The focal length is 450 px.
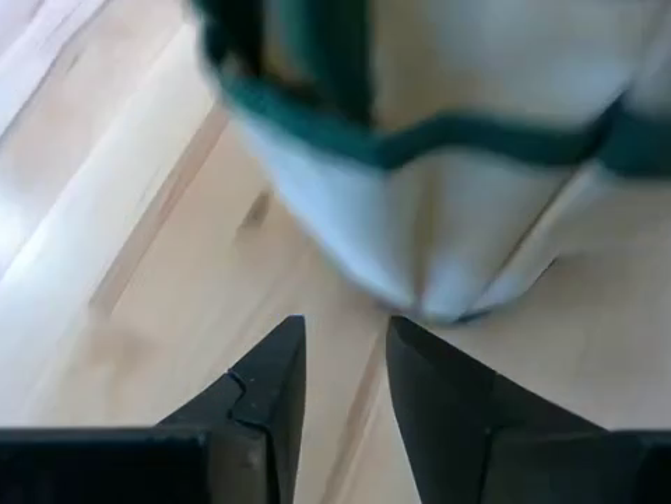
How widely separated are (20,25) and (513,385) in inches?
12.20

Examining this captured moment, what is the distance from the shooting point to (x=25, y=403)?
166 mm

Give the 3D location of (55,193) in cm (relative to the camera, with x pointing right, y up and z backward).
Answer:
(-13.1, 2.7, -20.2)

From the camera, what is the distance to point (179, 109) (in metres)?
0.218

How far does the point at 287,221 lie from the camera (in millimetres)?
192

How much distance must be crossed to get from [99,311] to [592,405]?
188mm

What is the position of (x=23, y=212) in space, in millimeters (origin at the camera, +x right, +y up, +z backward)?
(-145, 18, -199)

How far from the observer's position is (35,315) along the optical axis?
0.179 metres

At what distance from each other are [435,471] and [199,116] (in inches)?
7.52

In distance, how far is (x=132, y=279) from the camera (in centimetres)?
18.4

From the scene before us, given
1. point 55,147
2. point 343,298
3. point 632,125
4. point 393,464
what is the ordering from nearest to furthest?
point 632,125 < point 393,464 < point 343,298 < point 55,147

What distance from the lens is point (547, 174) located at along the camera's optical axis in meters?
0.083

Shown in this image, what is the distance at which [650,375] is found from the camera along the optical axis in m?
0.163

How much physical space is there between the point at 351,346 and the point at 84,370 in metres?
0.105

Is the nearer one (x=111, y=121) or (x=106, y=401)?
(x=106, y=401)

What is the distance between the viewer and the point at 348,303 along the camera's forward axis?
0.582ft

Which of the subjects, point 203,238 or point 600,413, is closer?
point 600,413
